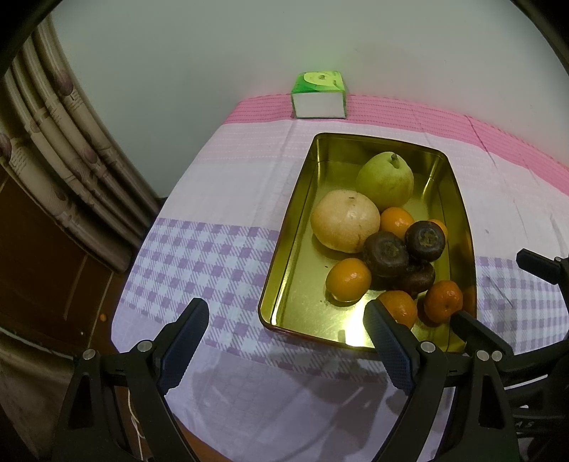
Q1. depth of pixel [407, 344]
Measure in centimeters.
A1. Approximately 7.0 centimeters.

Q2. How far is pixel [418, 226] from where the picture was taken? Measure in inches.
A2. Approximately 6.4 inches.

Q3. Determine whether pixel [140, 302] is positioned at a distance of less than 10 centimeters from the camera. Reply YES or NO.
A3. NO.

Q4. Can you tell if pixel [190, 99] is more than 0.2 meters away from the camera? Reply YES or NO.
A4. YES.

